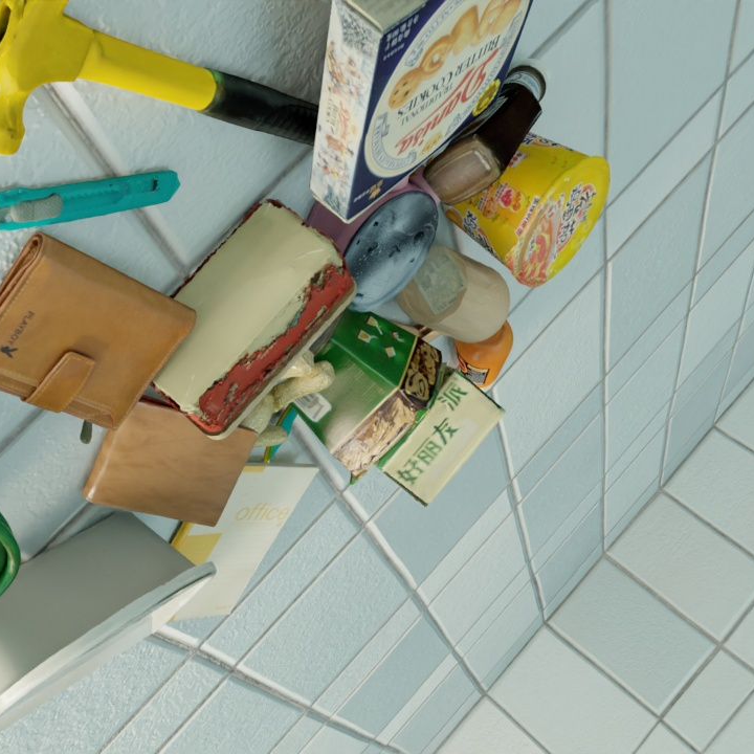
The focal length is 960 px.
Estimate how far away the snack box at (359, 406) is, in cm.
85.6
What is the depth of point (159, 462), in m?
0.77
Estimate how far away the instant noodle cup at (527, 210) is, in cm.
91.7
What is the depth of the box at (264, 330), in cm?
71.8
